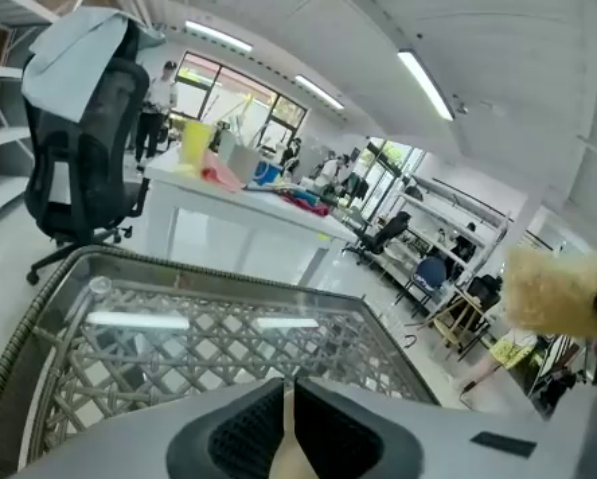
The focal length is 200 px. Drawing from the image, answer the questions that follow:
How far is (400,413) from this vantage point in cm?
5.3

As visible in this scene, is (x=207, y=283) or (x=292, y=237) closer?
(x=207, y=283)

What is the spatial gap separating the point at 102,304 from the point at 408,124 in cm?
480.1

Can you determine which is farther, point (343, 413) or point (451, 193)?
point (451, 193)

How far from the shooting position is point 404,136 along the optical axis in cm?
409.4

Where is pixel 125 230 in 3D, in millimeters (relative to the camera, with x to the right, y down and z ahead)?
(-900, -83, 874)

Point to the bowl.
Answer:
[295,471]

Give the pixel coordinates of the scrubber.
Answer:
(549, 295)

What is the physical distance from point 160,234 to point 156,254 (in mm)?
59

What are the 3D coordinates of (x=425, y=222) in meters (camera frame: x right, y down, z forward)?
(2.417, -0.388, 3.606)

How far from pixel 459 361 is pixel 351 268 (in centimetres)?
202.8

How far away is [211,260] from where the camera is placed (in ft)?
4.880

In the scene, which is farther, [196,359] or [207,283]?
[207,283]

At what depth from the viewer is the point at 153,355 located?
16.9cm

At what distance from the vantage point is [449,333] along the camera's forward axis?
181.5 cm

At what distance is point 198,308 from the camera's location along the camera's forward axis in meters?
0.262

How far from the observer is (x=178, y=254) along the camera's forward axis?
1.366 metres

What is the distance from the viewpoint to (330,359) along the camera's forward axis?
290mm

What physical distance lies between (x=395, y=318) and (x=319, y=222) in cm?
97.0
